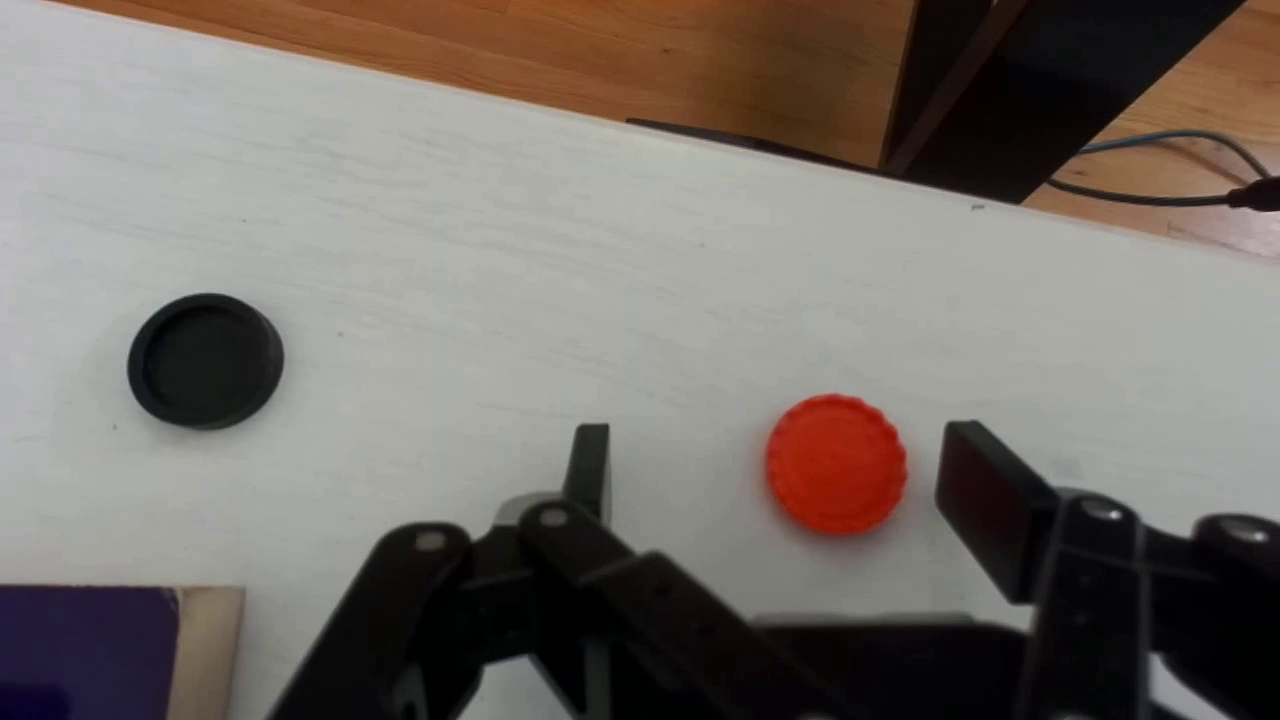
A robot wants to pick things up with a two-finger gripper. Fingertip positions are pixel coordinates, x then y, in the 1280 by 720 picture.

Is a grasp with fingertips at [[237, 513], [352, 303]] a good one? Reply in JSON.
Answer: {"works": false, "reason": "misses"}

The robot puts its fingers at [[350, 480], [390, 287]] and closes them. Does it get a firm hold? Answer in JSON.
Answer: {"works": false, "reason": "misses"}

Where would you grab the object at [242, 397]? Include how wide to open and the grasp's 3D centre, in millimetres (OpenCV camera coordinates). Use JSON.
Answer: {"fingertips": [[148, 469], [277, 268]], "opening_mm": 54, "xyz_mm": [-101, 0, 172]}

